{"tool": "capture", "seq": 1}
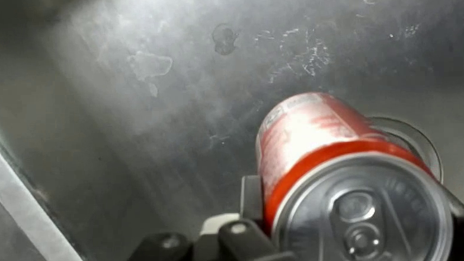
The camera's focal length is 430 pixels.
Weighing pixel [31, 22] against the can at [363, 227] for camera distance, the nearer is the can at [363, 227].
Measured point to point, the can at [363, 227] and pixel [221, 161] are 0.242 meters apart.
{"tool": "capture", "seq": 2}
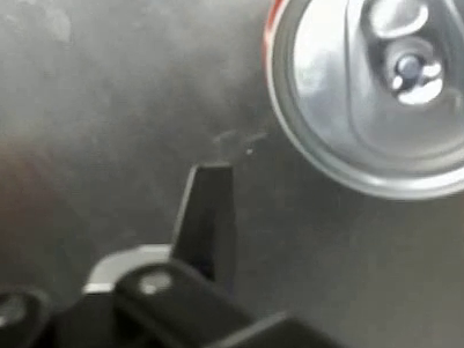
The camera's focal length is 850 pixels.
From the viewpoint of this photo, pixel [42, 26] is 0.262 meters away.
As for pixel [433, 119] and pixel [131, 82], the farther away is pixel [131, 82].
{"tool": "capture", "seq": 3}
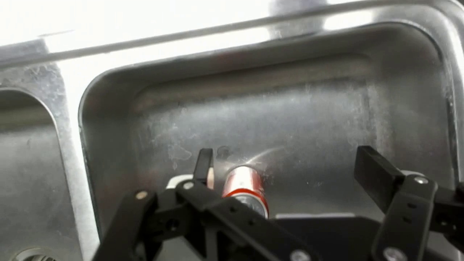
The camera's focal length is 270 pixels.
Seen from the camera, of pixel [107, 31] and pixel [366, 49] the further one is pixel [366, 49].
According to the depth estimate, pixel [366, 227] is 0.093 meters from the camera.
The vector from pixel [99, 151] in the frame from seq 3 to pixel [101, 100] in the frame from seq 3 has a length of 0.049 meters.
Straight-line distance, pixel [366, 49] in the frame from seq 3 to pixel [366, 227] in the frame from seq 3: 0.253 meters.
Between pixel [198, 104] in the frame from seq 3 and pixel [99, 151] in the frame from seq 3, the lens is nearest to pixel [99, 151] in the frame from seq 3.
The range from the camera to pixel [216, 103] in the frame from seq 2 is 0.265 meters.
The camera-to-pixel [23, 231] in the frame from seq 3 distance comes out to 0.377 meters.
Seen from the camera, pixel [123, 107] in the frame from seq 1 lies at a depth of 0.359 meters.
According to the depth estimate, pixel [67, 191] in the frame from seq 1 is 0.250 meters from the camera.
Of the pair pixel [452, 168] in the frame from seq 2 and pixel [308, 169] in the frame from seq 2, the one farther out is pixel [308, 169] in the frame from seq 2.
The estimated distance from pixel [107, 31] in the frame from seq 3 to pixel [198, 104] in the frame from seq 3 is 0.150 meters.
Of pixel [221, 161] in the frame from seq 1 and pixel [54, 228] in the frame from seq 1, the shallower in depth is pixel [54, 228] in the frame from seq 1.
